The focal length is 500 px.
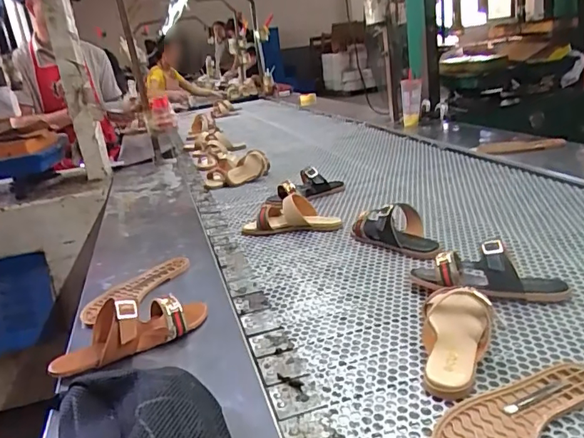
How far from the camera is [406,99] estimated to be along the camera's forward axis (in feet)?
6.257

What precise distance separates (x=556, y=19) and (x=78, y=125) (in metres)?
1.867

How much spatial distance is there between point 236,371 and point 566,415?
365 millimetres

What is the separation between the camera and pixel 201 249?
104.8 centimetres

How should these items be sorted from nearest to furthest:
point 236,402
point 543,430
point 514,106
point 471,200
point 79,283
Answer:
point 543,430 < point 236,402 < point 471,200 < point 79,283 < point 514,106

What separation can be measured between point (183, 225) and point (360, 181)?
1.814ft

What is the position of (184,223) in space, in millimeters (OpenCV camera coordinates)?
(-266, 12, 1236)

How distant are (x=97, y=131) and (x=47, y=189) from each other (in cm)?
29.7

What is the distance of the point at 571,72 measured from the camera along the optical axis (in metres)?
2.065

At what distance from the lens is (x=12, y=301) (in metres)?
1.649

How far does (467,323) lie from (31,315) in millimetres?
1502

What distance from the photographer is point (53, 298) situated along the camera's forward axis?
1.704 meters

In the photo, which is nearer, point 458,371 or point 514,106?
point 458,371

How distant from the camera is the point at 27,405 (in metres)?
1.793

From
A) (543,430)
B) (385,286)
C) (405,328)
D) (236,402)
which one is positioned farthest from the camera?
(385,286)

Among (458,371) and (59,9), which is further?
(59,9)

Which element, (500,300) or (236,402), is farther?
(500,300)

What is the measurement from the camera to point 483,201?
1181 millimetres

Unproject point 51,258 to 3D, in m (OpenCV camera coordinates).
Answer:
(-0.820, 0.134, 1.699)

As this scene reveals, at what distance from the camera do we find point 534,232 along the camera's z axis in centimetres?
96.3

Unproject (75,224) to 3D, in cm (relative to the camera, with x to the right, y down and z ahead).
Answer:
(-73.8, 2.0, 169.7)

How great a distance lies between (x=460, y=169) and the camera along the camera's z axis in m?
1.417

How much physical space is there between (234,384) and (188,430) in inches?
4.63
